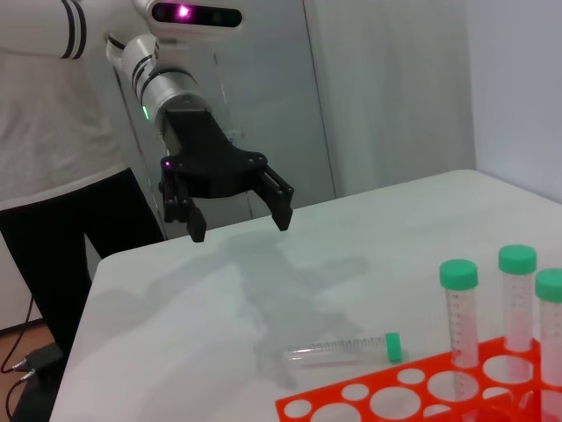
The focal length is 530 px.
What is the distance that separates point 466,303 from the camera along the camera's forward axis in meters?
0.32

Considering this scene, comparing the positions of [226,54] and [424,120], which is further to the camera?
[226,54]

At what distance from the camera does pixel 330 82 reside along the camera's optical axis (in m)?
1.70

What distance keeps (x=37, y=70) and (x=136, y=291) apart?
55.0 centimetres

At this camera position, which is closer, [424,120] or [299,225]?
[299,225]

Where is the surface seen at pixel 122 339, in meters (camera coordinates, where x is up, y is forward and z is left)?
(-0.131, 0.550, 0.169)

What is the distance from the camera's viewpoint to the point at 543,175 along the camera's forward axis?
0.73 metres

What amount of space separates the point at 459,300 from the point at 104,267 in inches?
21.33

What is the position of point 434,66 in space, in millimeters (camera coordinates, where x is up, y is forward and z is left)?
(277, 1015, -279)

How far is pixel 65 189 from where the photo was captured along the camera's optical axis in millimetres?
1065

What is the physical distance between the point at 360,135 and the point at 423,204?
31.48 inches

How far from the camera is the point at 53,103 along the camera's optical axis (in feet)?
3.31

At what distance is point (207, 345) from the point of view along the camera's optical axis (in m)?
0.52

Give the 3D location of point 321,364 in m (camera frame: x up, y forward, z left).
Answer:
(-0.131, 0.458, -0.030)

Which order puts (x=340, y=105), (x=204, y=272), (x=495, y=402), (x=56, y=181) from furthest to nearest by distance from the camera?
(x=340, y=105) → (x=56, y=181) → (x=204, y=272) → (x=495, y=402)

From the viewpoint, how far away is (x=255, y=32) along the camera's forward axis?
1.83m

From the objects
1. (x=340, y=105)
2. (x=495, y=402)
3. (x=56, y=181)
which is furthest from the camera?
(x=340, y=105)

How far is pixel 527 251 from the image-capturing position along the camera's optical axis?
32.5cm

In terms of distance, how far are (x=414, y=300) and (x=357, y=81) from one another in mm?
1023

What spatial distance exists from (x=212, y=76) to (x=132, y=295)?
137.0 centimetres

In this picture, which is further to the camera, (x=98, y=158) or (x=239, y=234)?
(x=98, y=158)

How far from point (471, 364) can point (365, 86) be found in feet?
3.79

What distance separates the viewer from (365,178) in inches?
62.83
